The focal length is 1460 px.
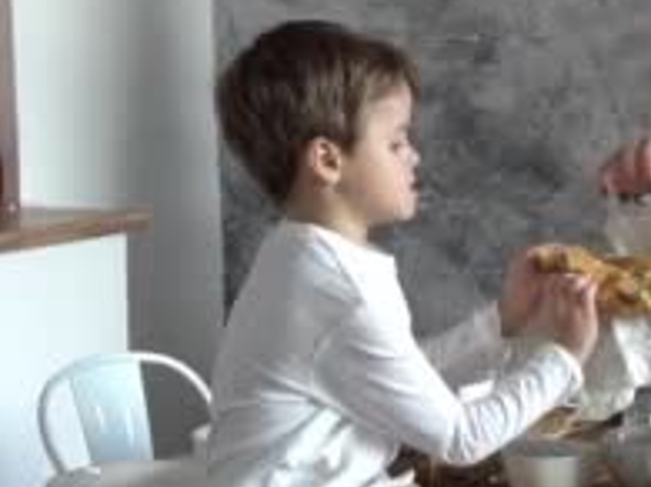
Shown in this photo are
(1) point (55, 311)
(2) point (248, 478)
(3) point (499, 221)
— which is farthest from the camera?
(3) point (499, 221)

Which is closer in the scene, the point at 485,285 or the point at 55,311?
the point at 55,311

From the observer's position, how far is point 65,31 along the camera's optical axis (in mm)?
3721

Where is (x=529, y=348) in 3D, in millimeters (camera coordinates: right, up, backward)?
(214, -110, -1532)

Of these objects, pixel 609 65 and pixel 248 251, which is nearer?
pixel 609 65

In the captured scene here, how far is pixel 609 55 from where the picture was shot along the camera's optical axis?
3.66 metres

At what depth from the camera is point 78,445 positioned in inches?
125

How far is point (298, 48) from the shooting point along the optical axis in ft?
5.06

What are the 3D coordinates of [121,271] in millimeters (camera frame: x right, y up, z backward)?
(-463, -63, -3392)

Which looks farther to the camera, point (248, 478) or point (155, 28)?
point (155, 28)

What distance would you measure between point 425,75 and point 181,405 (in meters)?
1.18

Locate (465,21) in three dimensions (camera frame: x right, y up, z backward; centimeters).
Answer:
(37, 59, -385)

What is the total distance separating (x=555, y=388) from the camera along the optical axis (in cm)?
148

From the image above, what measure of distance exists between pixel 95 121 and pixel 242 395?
8.04 ft

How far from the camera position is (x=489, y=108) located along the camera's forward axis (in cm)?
384

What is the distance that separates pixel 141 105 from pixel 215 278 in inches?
24.6

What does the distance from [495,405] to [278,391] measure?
218 mm

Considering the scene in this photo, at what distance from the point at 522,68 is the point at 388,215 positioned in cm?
229

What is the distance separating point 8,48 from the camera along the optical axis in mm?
3573

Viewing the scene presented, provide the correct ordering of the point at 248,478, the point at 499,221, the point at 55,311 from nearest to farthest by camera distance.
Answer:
the point at 248,478 → the point at 55,311 → the point at 499,221

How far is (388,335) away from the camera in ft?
4.77

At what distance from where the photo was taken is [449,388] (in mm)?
1593

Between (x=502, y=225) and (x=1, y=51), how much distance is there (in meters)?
1.35
